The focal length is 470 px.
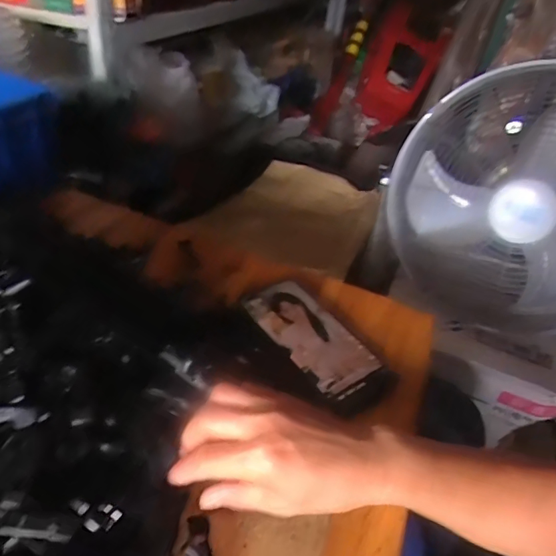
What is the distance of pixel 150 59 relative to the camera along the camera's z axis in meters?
1.295

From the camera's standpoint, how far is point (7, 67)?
3.475 ft

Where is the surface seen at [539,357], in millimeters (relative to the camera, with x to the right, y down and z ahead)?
(459, 140, 828)

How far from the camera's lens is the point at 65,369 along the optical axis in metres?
0.280

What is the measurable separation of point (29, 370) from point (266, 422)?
0.142 metres

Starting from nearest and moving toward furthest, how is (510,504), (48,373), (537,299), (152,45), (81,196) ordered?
(48,373), (510,504), (81,196), (537,299), (152,45)

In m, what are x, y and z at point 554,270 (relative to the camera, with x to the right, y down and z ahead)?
(0.449, -0.012, 0.764)

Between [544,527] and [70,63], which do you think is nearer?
[544,527]

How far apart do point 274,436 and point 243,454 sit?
0.021 m

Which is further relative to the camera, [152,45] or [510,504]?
[152,45]

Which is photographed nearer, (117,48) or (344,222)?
(117,48)

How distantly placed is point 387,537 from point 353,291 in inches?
10.27

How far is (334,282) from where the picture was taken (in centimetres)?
53.5

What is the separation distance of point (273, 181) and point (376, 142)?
1.225 m

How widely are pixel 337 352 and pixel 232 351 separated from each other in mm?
105

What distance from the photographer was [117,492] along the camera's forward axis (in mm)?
299

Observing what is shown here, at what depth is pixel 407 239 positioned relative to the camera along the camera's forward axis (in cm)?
91.5

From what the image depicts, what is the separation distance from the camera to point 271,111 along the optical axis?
2078 millimetres

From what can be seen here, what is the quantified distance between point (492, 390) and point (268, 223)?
821mm

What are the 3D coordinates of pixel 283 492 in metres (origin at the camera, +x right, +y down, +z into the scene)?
(0.003, 0.130, 0.286)

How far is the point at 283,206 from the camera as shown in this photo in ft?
4.477

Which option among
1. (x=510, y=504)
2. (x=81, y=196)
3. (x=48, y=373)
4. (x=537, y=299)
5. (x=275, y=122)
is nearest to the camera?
(x=48, y=373)

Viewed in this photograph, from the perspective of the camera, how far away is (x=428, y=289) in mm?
957
